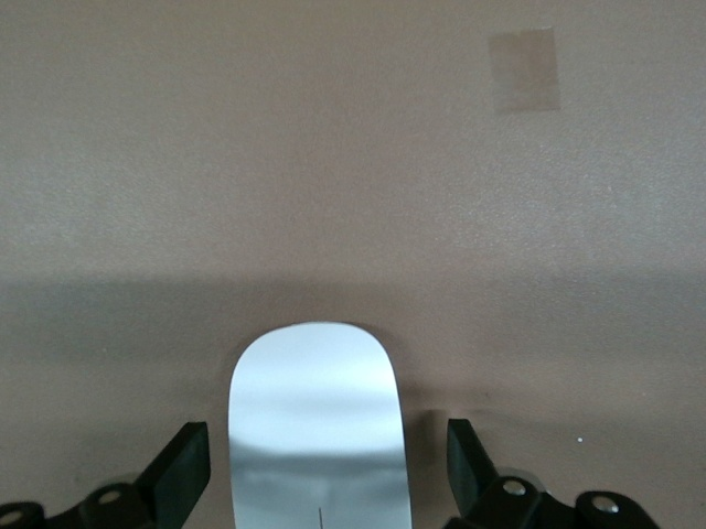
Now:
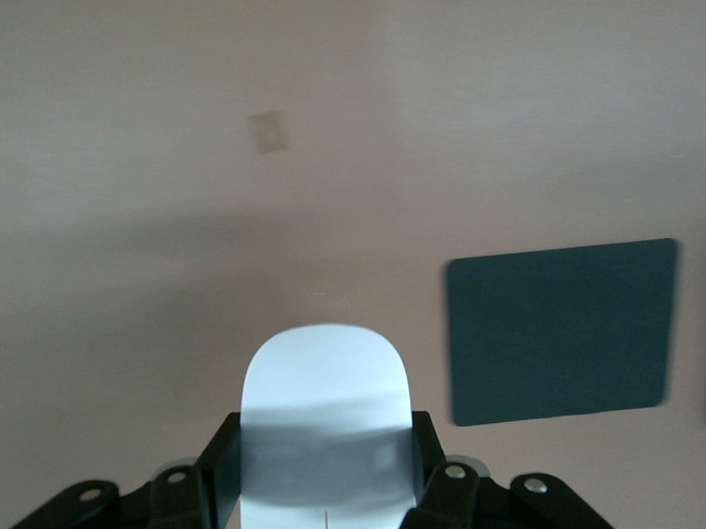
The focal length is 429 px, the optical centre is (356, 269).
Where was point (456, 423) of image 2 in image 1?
out of view
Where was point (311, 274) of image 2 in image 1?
[571, 419]
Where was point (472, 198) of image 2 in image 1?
out of view
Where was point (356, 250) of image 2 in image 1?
[687, 374]
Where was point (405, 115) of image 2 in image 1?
out of view
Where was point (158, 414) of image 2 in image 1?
out of view
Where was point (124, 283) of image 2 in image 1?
[127, 385]
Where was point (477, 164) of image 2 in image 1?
out of view
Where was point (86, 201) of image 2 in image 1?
[88, 185]
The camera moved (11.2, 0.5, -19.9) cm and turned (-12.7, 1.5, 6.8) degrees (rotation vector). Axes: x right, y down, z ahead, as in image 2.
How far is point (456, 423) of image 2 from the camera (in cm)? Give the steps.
Same point in image 1: out of view, so can't triangulate
Depth ~ 39.7 cm
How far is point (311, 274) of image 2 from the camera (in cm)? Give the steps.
Same point in image 1: (571, 419)
Lens distortion: small
Without the rotation = (571, 419) rotated by (12.7, -1.5, -6.8) degrees = (558, 294)
Disparity in x = 558 - 311 = 247 px
Pixels from centre = 558 - 356 = 202 px
Depth = (focal length * move right - pixels from centre * move ahead) / disparity = (429 * 11.2 - 202 * (-19.9)) / 247 = (4804.8 - (-4019.8)) / 247 = 8824.6 / 247 = 35.7 cm
